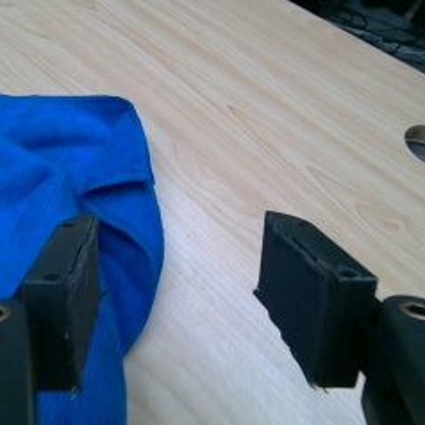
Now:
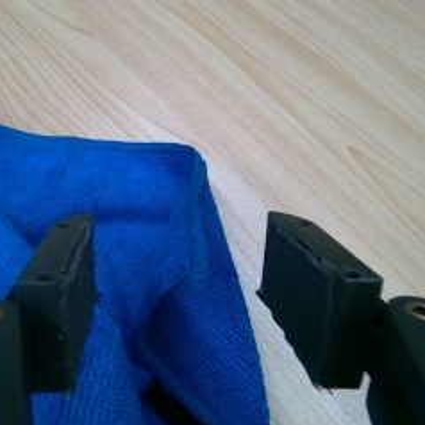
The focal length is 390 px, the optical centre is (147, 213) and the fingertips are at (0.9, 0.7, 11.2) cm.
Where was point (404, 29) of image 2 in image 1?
[270, 39]
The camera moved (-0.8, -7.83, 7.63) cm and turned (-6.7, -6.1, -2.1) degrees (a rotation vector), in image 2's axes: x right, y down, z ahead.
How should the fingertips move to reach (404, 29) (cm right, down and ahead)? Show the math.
Match in image 1: (270, 39)
Lens distortion: small
Corrected for the turn = (270, 39) rotated by (6.7, 6.1, 2.1) degrees = (335, -22)
Parallax in x = 335 − 404 = -69 px
Pixels from centre = 335 − 147 = 188 px
Depth = (focal length × move right − pixels from centre × move ahead) / parallax = (390 × (-0.8) − 188 × 7.63) / (-69) = (-312 − 1434.44) / (-69) = -1746.44 / (-69) = 25.3 cm
Right of the camera ≈ 16.9 cm
Down from the camera ≈ -12.1 cm
Offset = (right, down, depth) − fingertips = (16.9, -12.1, 25.3) − (0.9, 0.7, 11.2) = (16.0, -12.8, 14.1) cm
Would the fingertips close on that exact spot? no
